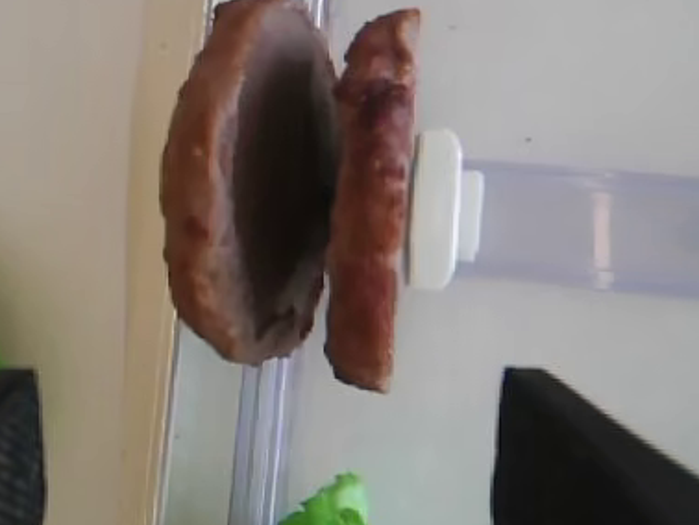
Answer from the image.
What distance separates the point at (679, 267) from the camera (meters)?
0.266
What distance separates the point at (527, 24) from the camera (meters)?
0.269
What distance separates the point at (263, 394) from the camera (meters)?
0.274
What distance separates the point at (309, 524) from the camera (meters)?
0.256
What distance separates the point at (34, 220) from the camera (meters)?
0.275
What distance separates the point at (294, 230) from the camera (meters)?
0.219
